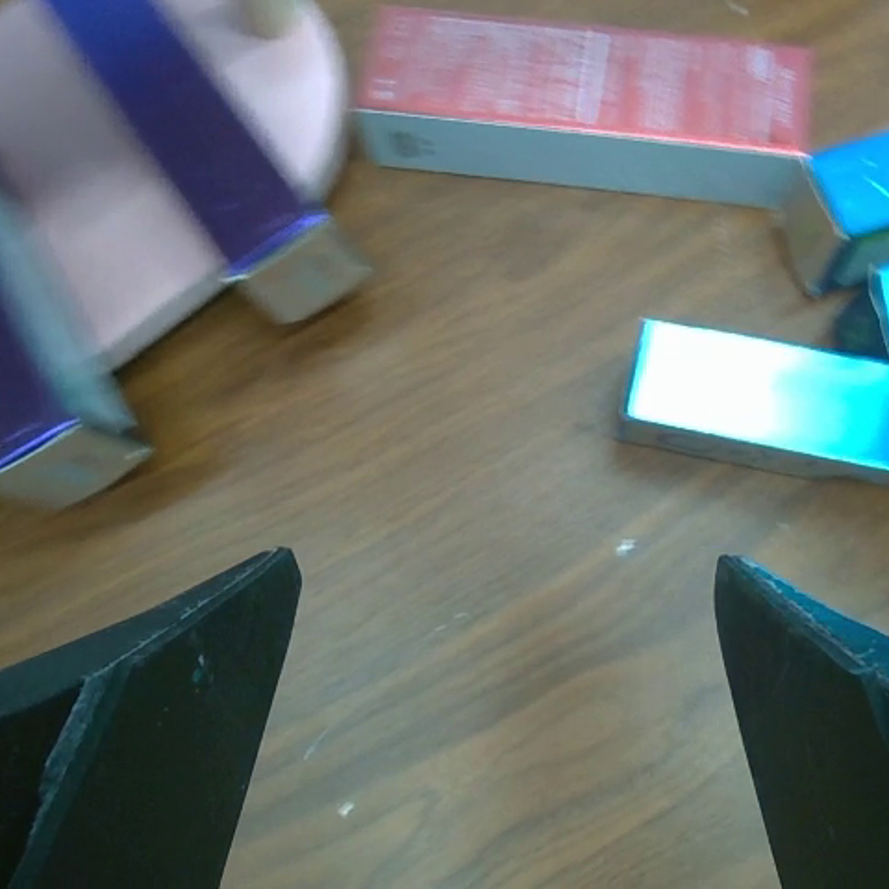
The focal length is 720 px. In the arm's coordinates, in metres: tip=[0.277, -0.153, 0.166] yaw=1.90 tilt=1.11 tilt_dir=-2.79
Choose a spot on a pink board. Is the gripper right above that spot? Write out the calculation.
Pink board: at (137, 263)
Where the gripper would land: (538, 608)
Error right in the picture ≈ -0.170 m
Error up in the picture ≈ 0.143 m
Picture right, in the arm's axes = (cos(yaw), sin(yaw)) = (cos(1.90), sin(1.90)) = (-0.323, 0.946)
Picture up, in the arm's axes = (-sin(yaw), cos(yaw)) = (-0.946, -0.323)
Move = error right * picture right + error up * picture up = -0.170 * (-0.323, 0.946) + 0.143 * (-0.946, -0.323) = (-0.080, -0.207) m
New position = tip + move = (0.277, -0.153) + (-0.080, -0.207) = (0.197, -0.360) m
Distance to move = sqrt((-0.080)^2 + (-0.207)^2) = 0.222 m
Lined up (within 0.02 m)? 0.222 >= 0.02, so no
